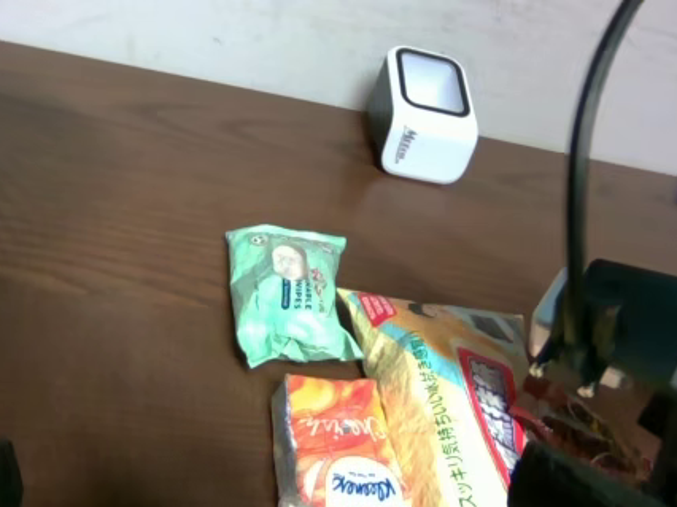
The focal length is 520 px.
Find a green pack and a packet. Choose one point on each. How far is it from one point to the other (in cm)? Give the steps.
Green pack: at (285, 261), depth ≈ 31.7 cm
Packet: at (334, 458), depth ≈ 23.4 cm
Difference across the image ≈ 9.5 cm
Depth difference = 31.7 − 23.4 = 8.3 cm
Distance = √(difference across the image² + depth difference²) = √(9.5² + 8.3²) = 12.6 cm
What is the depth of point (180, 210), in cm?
38.4
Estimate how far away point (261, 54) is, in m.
0.547
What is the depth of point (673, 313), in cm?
19.4
